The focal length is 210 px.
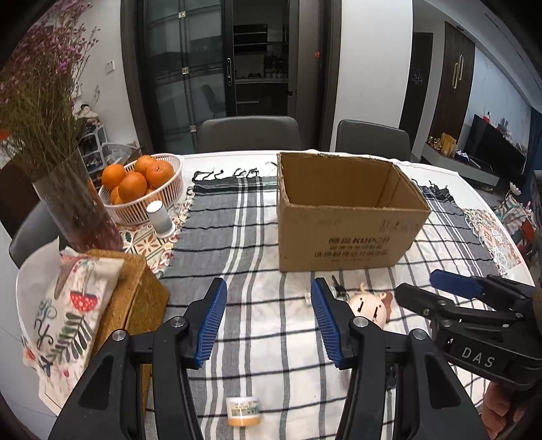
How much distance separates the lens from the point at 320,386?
21.5 cm

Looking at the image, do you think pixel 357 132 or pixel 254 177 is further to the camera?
pixel 357 132

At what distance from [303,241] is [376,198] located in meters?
0.232

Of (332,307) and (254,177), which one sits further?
(254,177)

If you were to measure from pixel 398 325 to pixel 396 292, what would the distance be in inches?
7.97

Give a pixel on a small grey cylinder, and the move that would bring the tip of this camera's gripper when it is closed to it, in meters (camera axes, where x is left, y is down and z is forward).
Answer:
[159,218], offset (0.218, -0.057, 0.246)

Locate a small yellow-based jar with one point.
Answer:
(243, 411)

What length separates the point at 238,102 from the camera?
282.5cm

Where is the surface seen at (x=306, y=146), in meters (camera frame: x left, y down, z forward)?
(-0.335, -0.740, 1.725)

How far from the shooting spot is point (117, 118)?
1.180 m

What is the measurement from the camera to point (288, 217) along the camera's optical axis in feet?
0.835

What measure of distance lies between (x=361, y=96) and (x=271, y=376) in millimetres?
1638

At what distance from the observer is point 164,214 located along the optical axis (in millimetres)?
384

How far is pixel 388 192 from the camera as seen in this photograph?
1.209ft

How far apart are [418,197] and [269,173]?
0.403 m

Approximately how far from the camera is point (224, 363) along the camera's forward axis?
241mm

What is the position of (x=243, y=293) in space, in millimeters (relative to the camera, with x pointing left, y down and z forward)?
(41, 102, 321)

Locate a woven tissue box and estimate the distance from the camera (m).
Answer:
(112, 305), 0.198 m

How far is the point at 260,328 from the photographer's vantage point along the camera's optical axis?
28.1cm

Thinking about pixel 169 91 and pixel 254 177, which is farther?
pixel 169 91

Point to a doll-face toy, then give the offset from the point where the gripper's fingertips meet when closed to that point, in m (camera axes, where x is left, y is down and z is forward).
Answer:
(371, 305), offset (-0.151, 0.075, 0.134)
